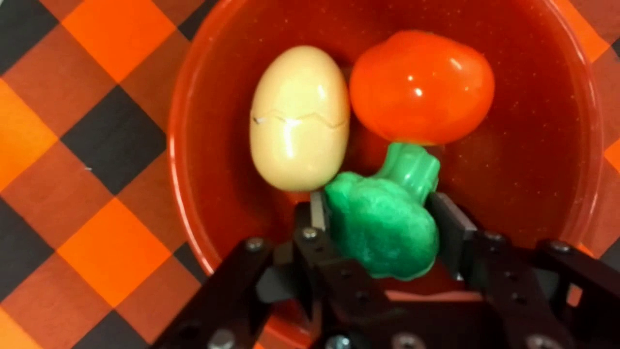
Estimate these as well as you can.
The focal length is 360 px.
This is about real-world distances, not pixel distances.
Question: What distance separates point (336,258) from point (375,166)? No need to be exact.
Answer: roughly 9 cm

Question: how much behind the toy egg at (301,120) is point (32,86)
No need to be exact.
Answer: roughly 4 cm

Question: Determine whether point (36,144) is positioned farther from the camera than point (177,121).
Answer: yes

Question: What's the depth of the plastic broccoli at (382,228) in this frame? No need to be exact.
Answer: roughly 14 cm

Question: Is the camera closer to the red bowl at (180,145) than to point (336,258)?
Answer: no

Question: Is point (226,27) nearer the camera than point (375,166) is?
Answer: yes

